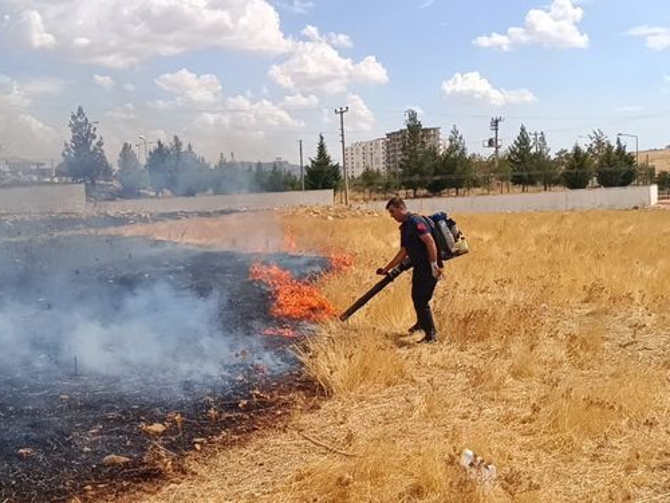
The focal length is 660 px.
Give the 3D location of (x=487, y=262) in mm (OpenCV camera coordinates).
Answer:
(3185, 225, 13916)

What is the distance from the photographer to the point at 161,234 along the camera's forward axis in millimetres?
23336

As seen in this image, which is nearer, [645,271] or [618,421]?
[618,421]

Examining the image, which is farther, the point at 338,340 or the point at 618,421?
the point at 338,340

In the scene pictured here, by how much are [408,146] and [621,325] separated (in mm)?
44653

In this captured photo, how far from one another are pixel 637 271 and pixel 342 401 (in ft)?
27.6

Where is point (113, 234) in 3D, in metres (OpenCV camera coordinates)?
(-8.04, -0.63, 23.44)

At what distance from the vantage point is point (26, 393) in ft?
19.1

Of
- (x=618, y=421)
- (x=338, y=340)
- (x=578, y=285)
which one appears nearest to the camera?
(x=618, y=421)

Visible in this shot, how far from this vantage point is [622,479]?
14.0ft

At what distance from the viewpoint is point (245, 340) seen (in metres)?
8.08

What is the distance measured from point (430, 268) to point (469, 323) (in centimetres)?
103

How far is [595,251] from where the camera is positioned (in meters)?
15.5

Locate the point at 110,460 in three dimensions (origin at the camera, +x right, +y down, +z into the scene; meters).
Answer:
(-1.57, 1.47, 4.54)

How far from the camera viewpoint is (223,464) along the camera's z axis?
4516 millimetres

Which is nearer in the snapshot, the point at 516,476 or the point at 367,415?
the point at 516,476

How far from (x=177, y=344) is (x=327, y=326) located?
6.02 feet

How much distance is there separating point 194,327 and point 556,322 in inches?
188

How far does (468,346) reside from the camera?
748 cm

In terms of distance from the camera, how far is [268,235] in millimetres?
21953

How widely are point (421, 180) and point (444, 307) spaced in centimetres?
4137

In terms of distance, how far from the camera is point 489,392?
5.94m

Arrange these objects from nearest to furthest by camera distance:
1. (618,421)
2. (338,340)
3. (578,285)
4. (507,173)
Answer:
(618,421)
(338,340)
(578,285)
(507,173)
